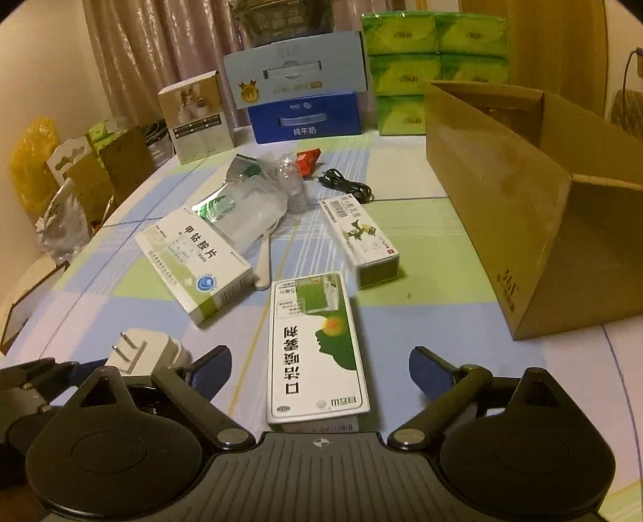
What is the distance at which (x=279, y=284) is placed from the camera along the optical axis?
0.752 feet

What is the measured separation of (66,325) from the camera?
0.917 ft

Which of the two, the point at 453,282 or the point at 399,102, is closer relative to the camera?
the point at 453,282

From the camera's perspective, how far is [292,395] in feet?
0.52

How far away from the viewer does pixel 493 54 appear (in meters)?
0.35

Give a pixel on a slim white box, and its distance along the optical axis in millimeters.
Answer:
(362, 237), 265 millimeters

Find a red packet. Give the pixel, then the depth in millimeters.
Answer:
(308, 161), 429 millimeters

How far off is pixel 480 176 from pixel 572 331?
0.502ft

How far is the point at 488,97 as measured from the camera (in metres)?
0.33

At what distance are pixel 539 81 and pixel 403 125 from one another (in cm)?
49.0

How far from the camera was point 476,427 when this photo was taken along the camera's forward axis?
0.05 m

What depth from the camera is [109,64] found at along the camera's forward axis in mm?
1187

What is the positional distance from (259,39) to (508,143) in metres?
0.54

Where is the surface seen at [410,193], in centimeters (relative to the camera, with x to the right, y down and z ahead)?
(11.4, -10.7, 36.1)

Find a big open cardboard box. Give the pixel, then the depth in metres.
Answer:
(523, 209), 0.157 metres

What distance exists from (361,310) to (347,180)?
0.679 ft

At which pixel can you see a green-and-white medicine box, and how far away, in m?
(316, 349), 0.180 m

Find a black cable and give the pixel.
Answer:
[346, 187]

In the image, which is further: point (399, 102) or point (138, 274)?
point (399, 102)

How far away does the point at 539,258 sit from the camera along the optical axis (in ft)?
0.48

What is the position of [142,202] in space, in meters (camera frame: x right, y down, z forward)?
(-0.345, -0.147, 0.501)

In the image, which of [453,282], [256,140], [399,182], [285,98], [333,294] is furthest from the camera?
[256,140]
